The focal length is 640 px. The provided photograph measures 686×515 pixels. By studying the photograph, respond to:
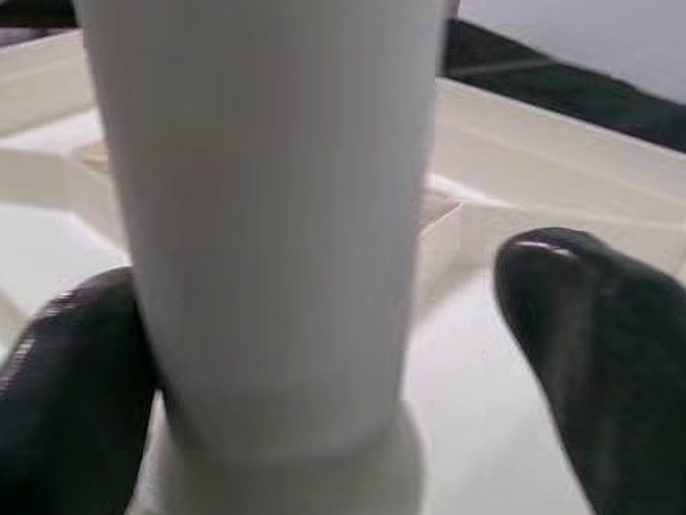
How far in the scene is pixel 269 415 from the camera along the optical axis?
2.96 inches

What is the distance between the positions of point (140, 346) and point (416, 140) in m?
0.04

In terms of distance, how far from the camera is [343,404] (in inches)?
2.99

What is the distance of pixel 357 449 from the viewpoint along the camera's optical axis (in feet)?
0.27

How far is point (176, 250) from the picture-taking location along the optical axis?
66 millimetres

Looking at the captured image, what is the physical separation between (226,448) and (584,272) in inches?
1.99

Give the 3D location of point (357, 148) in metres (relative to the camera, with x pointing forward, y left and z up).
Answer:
(0.059, -0.001, 0.010)

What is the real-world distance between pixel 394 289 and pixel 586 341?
2.4 centimetres

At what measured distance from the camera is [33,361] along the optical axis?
64 mm

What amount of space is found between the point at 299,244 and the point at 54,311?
33 millimetres

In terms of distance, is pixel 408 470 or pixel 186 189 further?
pixel 408 470

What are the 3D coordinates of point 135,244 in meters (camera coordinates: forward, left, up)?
(0.072, 0.024, 0.002)

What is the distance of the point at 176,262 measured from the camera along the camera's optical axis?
67 mm

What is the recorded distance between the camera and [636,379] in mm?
70

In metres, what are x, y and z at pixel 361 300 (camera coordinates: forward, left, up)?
(0.069, -0.002, -0.005)

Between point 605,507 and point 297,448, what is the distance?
3.5cm

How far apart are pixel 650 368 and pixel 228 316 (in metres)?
0.04

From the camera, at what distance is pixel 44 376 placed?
6.2 cm

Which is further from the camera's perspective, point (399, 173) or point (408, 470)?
point (408, 470)

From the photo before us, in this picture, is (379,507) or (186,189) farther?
(379,507)

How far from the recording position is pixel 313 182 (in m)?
0.06
